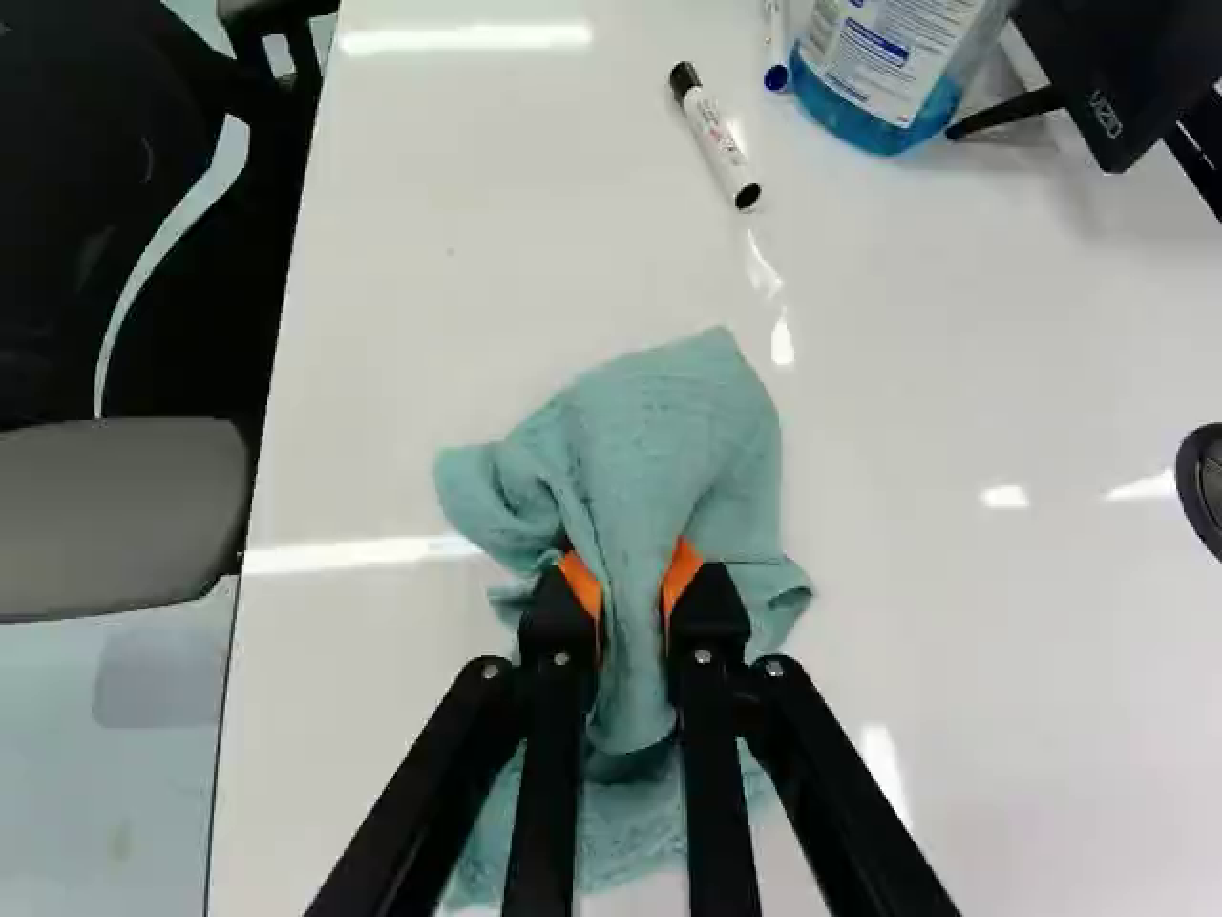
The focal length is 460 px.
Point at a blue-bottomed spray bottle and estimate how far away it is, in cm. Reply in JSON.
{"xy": [888, 69], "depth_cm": 25.5}
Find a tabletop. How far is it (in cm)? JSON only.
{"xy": [419, 249], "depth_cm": 26.6}
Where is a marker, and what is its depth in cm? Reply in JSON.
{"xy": [715, 138], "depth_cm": 28.2}
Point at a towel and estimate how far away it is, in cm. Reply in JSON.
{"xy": [659, 447], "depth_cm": 14.4}
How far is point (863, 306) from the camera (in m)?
0.26
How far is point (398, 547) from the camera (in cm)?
21.0
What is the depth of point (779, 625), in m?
0.18
